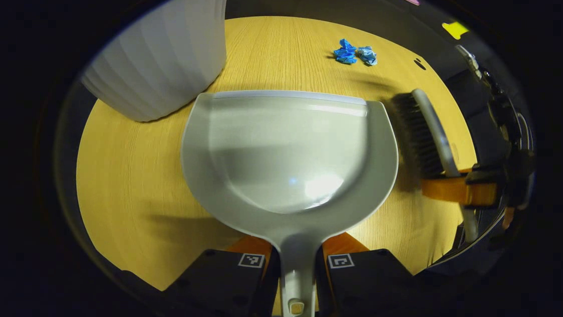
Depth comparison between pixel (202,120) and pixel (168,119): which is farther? Pixel (168,119)
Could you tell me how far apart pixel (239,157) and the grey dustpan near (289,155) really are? Approximately 4.9 centimetres
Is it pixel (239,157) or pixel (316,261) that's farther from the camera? Pixel (239,157)
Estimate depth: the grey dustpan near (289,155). Approximately 15.4 centimetres
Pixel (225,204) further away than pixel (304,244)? Yes
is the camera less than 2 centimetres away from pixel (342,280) No
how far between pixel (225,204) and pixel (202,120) Approximately 9.6 centimetres
